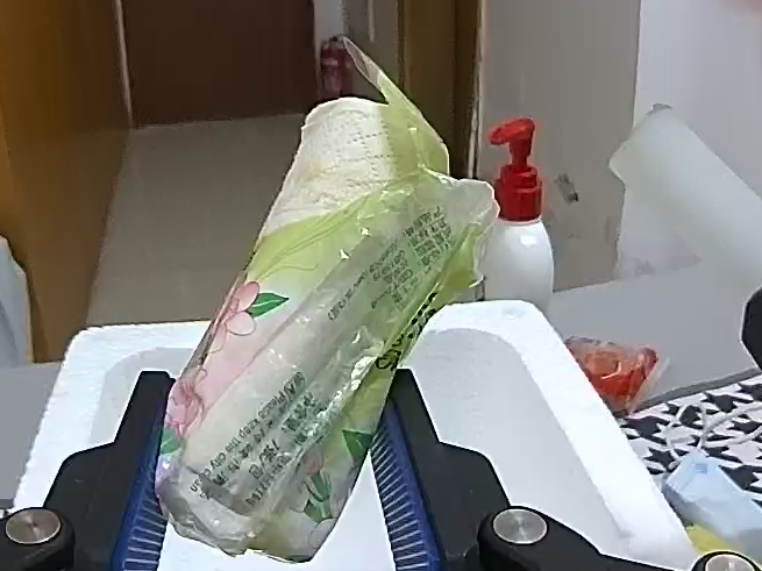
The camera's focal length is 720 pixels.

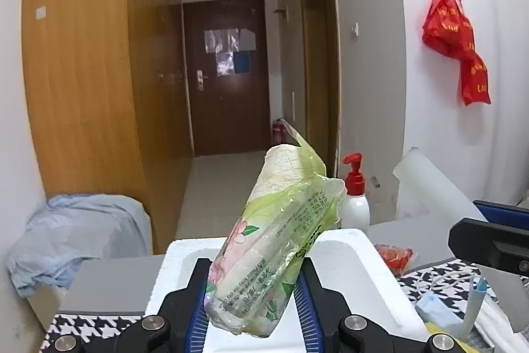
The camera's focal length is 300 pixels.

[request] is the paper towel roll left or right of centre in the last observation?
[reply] right
